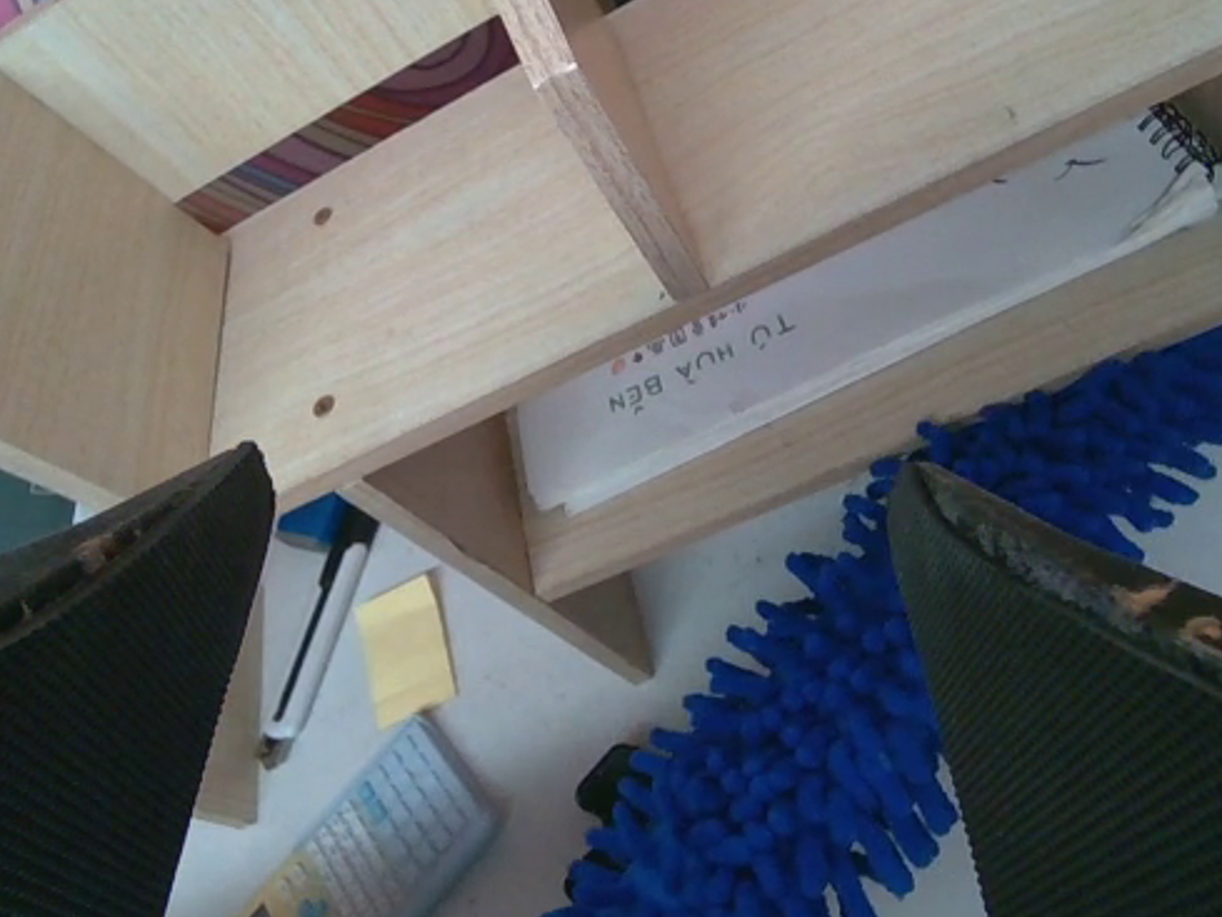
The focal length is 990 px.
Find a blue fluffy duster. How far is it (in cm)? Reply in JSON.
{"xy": [795, 800], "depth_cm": 28.7}
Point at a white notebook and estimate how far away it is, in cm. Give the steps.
Position in the image: (1018, 238)
Edges: (526, 469), (1211, 146)
Size in the image = √((1211 − 526)² + (469 − 146)²) = 757 px
True size ≈ 28.9 cm
Distance from the camera = focal length × true size ÷ size in the image = 990 × 28.9 ÷ 757 = 37.8 cm
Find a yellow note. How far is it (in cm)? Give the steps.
Position in the image: (401, 620)
Edges: (394, 590), (418, 710)
Size in the image = √((418 − 394)² + (710 − 590)²) = 122 px
True size ≈ 7.3 cm
Distance from the camera = focal length × true size ÷ size in the image = 990 × 7.3 ÷ 122 = 59.2 cm
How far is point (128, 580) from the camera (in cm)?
10.4
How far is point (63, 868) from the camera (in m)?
0.09
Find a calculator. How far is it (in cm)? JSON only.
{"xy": [411, 825], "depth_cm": 49.7}
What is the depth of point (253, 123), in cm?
37.0
